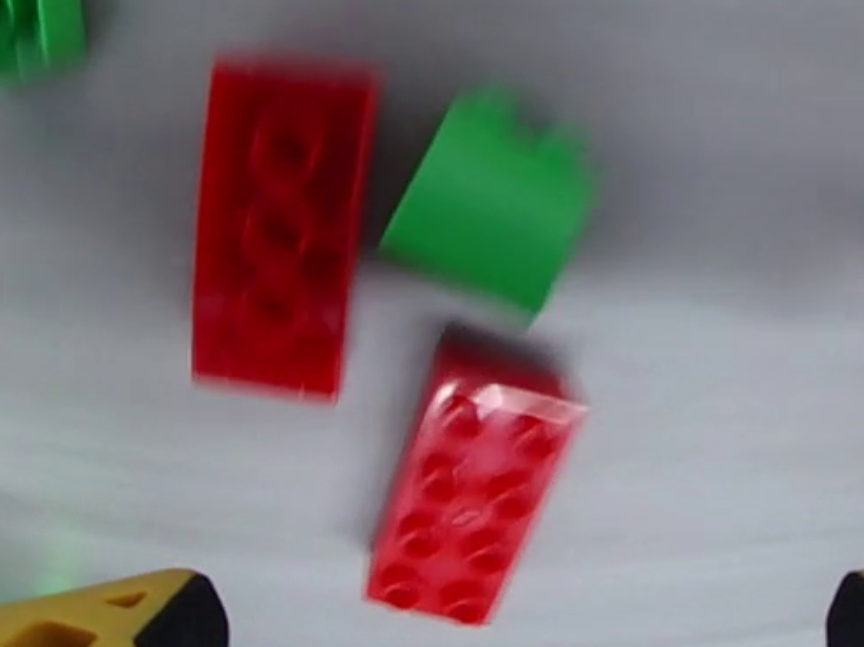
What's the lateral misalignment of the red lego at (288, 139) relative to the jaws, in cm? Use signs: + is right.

-4.2

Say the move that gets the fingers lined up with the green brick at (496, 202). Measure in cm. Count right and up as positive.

[-0.3, 3.7]

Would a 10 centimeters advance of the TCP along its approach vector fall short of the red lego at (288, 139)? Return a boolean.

false

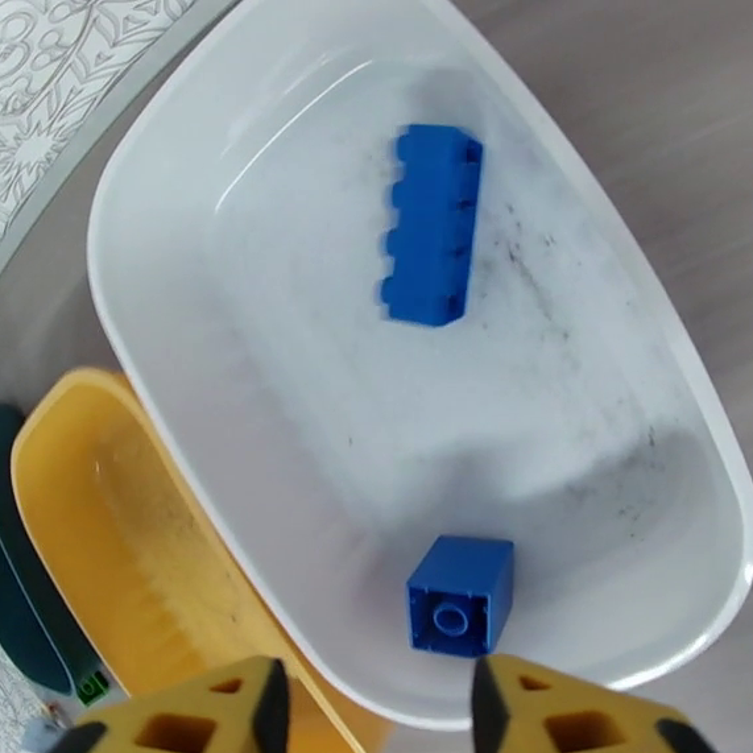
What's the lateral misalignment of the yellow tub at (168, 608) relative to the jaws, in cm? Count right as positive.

-14.1

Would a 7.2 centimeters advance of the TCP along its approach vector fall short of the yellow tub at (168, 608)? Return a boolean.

true

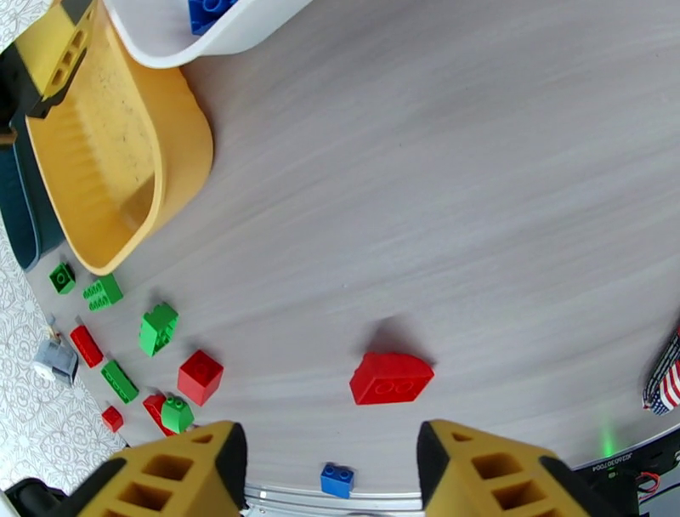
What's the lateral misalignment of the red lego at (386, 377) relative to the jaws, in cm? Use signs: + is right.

2.8

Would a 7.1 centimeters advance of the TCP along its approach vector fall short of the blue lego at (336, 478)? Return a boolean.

true

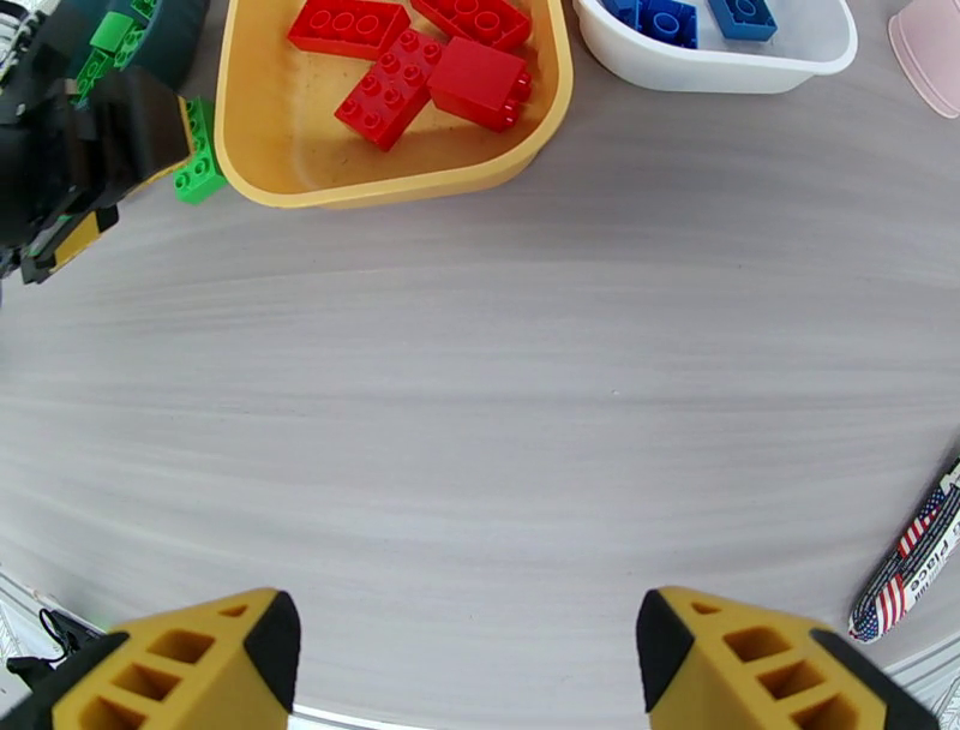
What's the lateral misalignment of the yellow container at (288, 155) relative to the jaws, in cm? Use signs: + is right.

-10.4

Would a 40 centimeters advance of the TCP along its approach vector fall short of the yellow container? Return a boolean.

false

